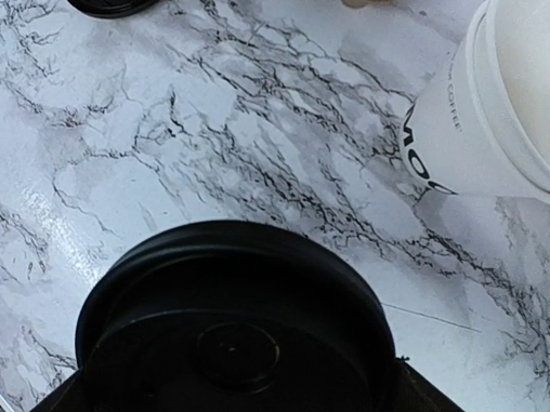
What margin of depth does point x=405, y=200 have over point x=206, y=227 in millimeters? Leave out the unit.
140
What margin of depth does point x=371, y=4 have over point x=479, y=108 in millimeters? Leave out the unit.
115
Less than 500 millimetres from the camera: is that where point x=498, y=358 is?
Yes.
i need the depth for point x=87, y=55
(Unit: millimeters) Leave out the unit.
218
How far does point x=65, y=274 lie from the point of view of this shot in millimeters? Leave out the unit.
211
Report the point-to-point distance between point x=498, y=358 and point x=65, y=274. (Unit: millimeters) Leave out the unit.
303
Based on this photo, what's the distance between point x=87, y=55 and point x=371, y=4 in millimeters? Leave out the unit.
199
